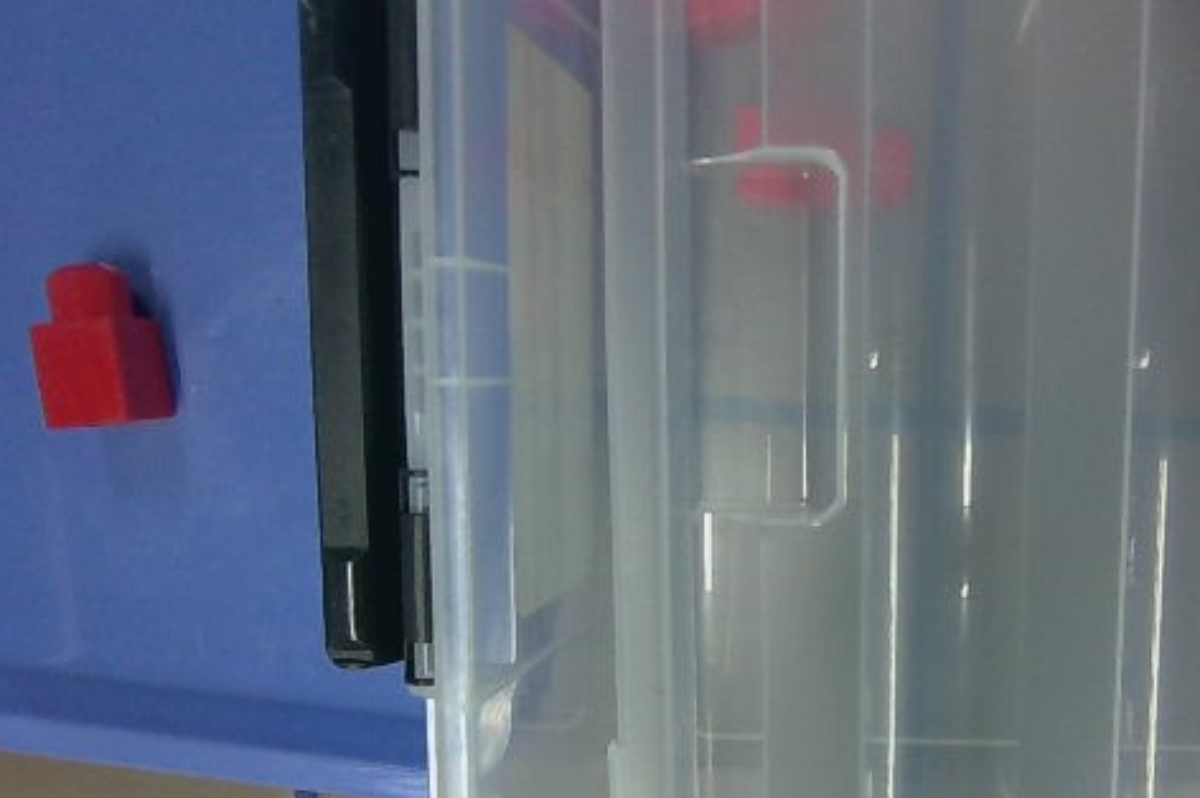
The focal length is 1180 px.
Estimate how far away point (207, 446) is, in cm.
44.7
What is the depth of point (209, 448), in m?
0.447
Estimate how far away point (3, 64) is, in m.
0.429
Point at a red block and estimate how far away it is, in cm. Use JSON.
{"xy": [95, 357], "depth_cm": 41.3}
